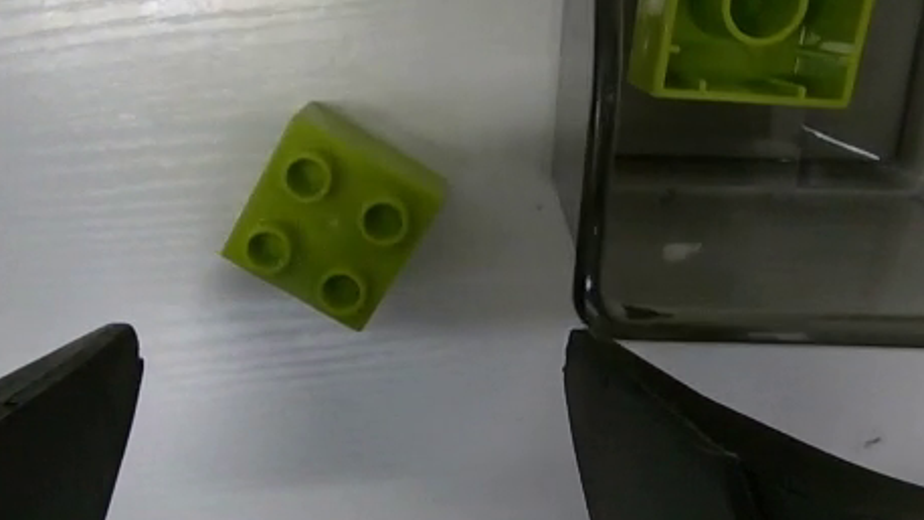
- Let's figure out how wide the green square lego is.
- The true width of the green square lego is 1.2 inches.
